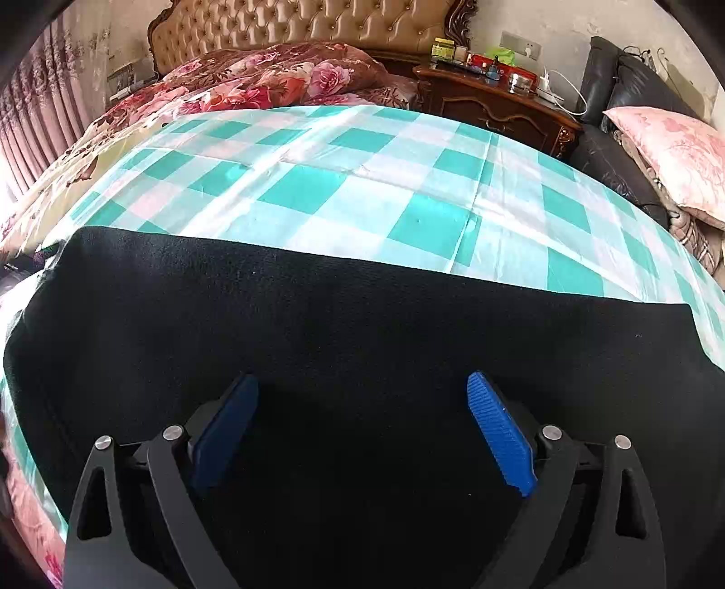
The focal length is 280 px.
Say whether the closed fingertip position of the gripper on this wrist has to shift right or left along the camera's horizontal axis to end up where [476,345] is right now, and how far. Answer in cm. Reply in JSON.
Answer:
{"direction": "right", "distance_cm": 4.9}

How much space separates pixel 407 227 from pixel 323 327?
0.104 meters

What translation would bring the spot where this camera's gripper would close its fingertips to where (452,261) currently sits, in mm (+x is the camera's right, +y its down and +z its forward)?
(55, -62, 42)

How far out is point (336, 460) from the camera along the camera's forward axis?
0.096 m

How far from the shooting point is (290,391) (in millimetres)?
109

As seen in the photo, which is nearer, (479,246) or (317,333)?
(317,333)

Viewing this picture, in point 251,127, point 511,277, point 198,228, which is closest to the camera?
point 511,277

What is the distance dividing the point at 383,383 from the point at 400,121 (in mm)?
335

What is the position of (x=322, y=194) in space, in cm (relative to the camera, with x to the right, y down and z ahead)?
(-3.4, -8.5, 21.0)

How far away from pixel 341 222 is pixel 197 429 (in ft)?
0.521

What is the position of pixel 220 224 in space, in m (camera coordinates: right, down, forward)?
(-0.114, -0.060, 0.194)

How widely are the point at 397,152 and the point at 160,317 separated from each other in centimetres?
25.2

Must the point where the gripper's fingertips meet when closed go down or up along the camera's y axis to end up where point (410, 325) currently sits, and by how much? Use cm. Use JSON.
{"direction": "up", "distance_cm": 2.6}

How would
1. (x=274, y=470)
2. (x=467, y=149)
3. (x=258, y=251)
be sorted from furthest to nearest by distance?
1. (x=467, y=149)
2. (x=258, y=251)
3. (x=274, y=470)

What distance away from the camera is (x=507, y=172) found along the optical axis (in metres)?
0.245

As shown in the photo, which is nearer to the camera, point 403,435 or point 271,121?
point 403,435

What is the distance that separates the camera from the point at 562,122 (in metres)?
0.591

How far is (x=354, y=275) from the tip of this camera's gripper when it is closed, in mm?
49

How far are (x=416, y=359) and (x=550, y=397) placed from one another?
70 millimetres

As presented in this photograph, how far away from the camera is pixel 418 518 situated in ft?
0.272

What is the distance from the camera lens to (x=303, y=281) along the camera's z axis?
0.130m

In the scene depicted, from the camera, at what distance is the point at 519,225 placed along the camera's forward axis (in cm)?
19.5

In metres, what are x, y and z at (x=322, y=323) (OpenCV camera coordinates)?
(-0.019, 0.010, 0.122)

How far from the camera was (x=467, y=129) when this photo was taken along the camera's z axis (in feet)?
1.006

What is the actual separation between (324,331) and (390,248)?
0.081 m

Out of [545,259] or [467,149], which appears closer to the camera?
[545,259]

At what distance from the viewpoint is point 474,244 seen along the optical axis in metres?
0.181
